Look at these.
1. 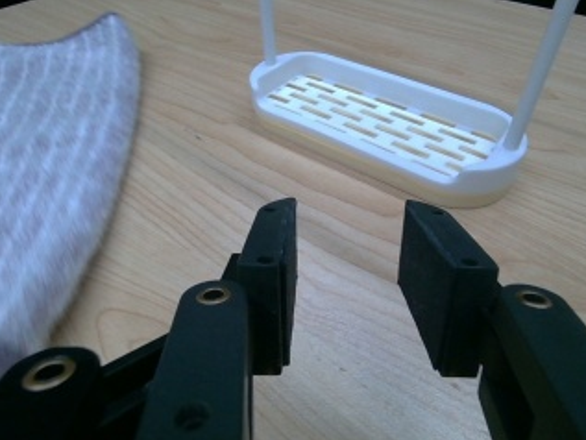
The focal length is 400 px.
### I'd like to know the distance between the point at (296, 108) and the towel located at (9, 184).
16.0 cm.

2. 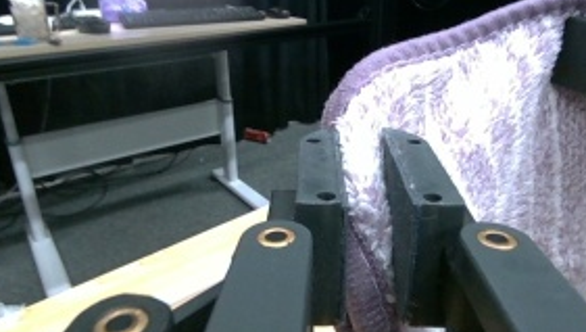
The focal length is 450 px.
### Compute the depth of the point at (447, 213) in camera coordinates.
7.3 cm.

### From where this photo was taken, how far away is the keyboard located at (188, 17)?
140.4 cm.

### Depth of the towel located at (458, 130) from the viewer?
11.9 cm.

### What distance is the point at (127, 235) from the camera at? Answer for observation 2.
167.6 cm.

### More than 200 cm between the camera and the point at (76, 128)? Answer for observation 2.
No.

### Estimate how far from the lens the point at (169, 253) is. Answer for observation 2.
54.1 cm.

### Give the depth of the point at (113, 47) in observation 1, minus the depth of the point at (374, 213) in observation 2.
22.1 cm.

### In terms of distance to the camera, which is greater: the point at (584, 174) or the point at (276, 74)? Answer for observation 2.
The point at (276, 74).

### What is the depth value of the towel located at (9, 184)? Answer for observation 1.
21.6 cm.

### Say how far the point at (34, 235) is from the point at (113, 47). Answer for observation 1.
18.8 cm.

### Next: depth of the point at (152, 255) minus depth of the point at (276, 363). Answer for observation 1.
11.0 cm.

